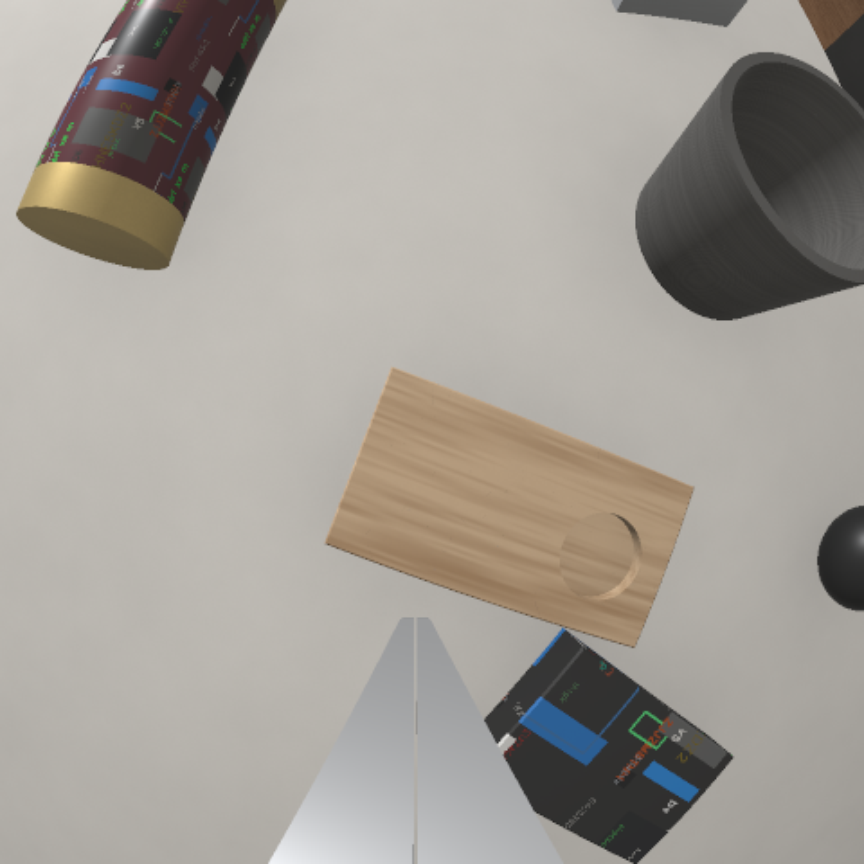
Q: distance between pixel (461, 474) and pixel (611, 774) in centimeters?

12.0cm

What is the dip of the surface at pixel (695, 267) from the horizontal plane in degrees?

86°

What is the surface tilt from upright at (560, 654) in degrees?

0°

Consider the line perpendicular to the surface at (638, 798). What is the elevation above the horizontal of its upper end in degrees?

90°

